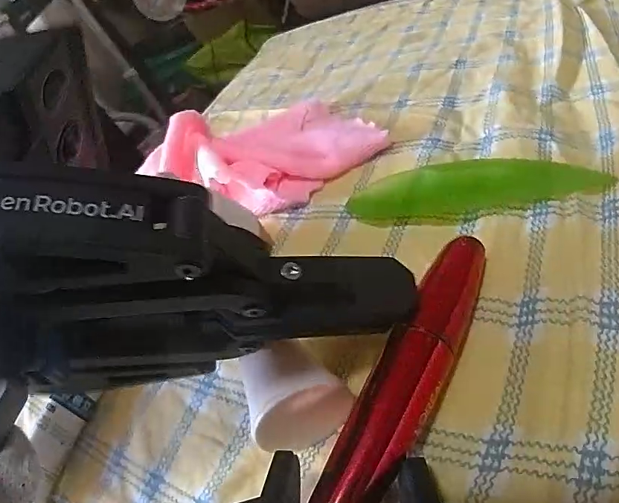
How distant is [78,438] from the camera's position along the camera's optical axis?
0.187 metres

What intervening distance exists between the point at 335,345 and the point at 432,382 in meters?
0.039

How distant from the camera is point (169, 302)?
0.096m

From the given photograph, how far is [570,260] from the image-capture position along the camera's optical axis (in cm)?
13.2

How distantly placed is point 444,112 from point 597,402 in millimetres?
169

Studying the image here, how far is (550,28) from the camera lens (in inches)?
9.93

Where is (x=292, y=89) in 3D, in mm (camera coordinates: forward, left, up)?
(353, 15, 131)

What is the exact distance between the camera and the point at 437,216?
0.173 metres

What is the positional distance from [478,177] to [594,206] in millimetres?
48

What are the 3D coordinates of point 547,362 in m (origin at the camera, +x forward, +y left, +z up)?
(0.113, -0.067, -0.029)

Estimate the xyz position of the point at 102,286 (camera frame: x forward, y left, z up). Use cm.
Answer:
(8.7, 4.2, -0.5)

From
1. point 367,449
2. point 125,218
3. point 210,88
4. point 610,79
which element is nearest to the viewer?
point 125,218

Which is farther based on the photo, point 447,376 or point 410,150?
point 410,150

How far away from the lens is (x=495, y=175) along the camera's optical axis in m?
0.170

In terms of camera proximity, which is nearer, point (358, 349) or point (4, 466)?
point (4, 466)

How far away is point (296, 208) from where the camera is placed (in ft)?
0.721

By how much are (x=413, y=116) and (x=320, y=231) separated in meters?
0.088

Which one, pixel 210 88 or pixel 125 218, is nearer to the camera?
pixel 125 218

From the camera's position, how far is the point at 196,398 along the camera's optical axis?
0.545 feet

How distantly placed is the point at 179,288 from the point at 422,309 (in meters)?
0.072

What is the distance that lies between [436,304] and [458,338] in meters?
0.012

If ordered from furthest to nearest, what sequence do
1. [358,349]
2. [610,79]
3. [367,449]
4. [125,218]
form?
[610,79] > [358,349] > [367,449] > [125,218]

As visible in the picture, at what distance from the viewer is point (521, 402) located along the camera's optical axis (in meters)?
0.109
